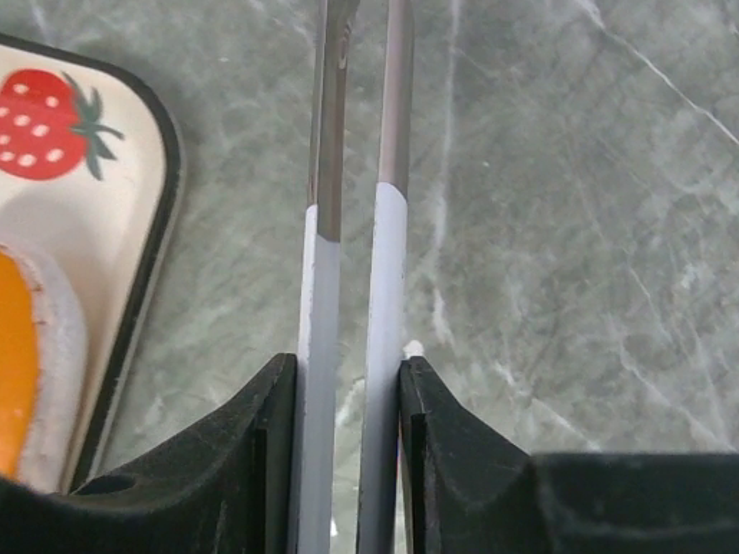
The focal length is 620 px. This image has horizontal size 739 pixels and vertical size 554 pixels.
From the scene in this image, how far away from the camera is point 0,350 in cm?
21.2

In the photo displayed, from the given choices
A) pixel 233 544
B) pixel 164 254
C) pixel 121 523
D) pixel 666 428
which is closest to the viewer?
pixel 121 523

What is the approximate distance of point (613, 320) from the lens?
242mm

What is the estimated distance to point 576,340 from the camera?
0.243m

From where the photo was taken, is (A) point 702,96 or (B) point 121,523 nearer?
(B) point 121,523

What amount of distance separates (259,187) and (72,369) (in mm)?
99

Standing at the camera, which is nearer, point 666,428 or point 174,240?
point 666,428

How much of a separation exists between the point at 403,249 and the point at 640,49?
0.546 feet

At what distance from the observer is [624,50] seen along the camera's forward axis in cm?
25.3

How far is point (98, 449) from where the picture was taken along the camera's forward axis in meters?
0.247

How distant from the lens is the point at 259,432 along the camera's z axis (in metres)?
0.097

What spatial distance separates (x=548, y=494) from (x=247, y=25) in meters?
0.268

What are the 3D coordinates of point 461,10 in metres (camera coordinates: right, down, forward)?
(0.038, -0.110, 0.260)

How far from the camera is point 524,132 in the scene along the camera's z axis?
0.829 feet

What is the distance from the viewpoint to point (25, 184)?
10.27 inches

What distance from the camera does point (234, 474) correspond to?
80 mm

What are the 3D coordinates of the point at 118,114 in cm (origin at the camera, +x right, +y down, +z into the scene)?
(-10.3, -6.6, 25.6)

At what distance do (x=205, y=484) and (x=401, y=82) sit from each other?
4.57 inches

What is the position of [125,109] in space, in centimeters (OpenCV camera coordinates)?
(-9.9, -6.7, 25.3)

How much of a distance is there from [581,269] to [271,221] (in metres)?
0.126

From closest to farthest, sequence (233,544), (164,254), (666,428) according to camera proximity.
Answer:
(233,544) < (666,428) < (164,254)

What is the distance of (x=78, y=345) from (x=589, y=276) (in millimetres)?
195
